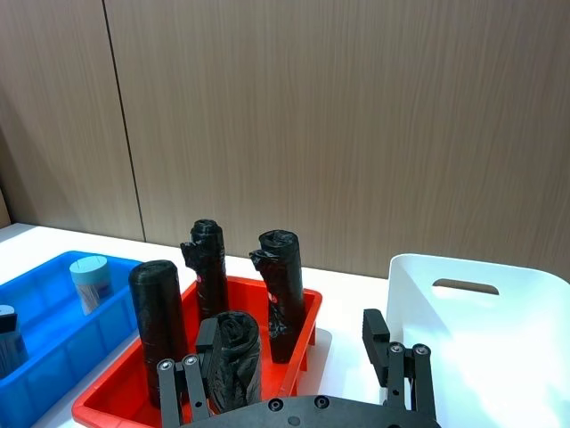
Looking through the camera, the surface at column 140, row 201 is about 72.8 cm away.
Looking through the camera, the surface at column 129, row 84 is about 63.8 cm away.
Looking through the camera, the surface at column 109, row 183 is about 73.4 cm away.
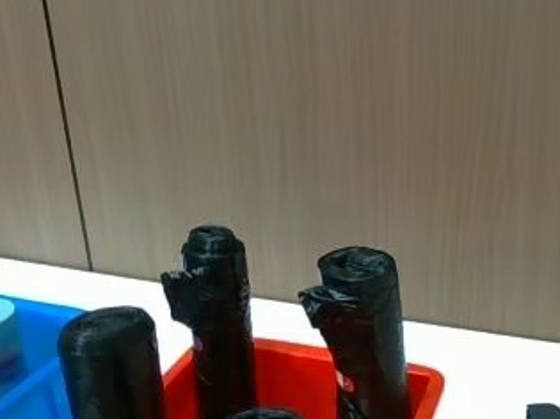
Looking through the camera, the surface at column 61, row 180 is about 76.6 cm away.
Looking through the camera, the surface at column 0, row 233 is about 83.1 cm away.
Looking through the camera, the surface at column 331, row 151 is about 62.4 cm away.
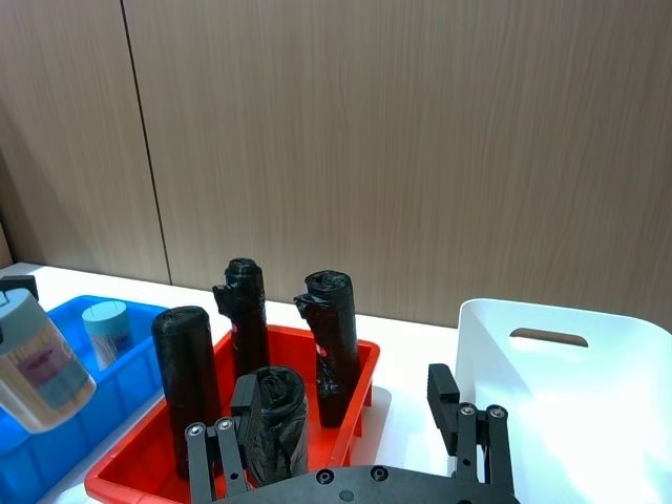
Looking through the camera, the surface at column 334, row 265 is about 64.5 cm away.
Looking through the camera, the surface at column 423, row 75 is about 51.1 cm away.
Looking through the camera, the surface at column 554, row 135 is about 49.1 cm away.
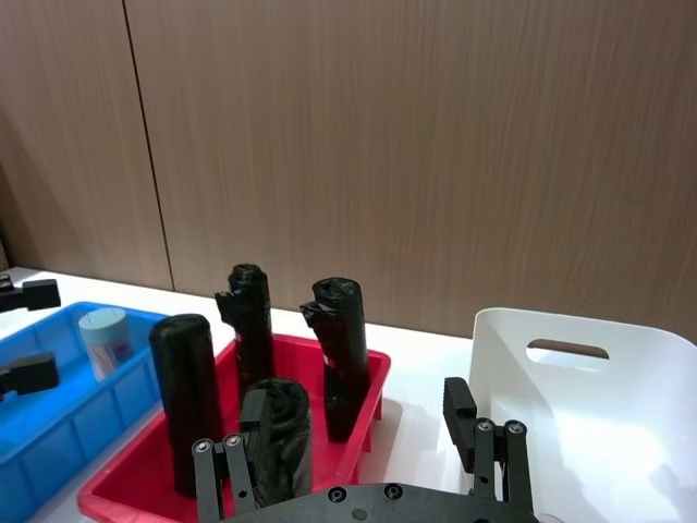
Looking through the camera, the surface at column 417, row 102 is about 52.3 cm away.
Looking through the camera, the surface at column 363, row 435 is about 34.8 cm away.
Looking through the camera, the surface at column 114, row 418 is about 42.6 cm away.
